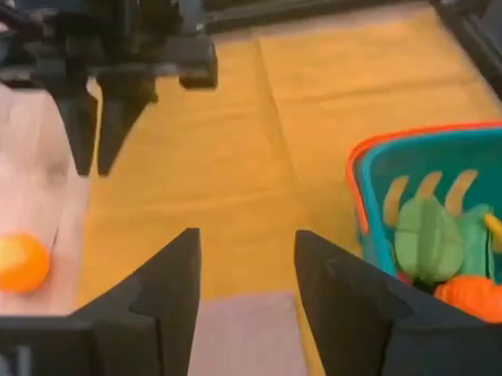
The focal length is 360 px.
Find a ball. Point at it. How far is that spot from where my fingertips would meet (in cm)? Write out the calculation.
Where the fingertips would meet: at (247, 255), depth ≈ 10.9 cm
Ball: at (15, 258), depth ≈ 30.3 cm
Ahead = object depth - fingertip depth = 30.3 - 10.9 = 19.4 cm
Right of the fingertips ≈ -17.9 cm
Down from the fingertips ≈ 3.6 cm
Straight-line distance = √(ahead² + right² + down²) = √(19.4² + (-17.9)² + 3.6²) = 26.6 cm
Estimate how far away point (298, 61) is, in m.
0.434
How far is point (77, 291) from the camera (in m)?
0.323
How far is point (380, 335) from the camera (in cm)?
6.3
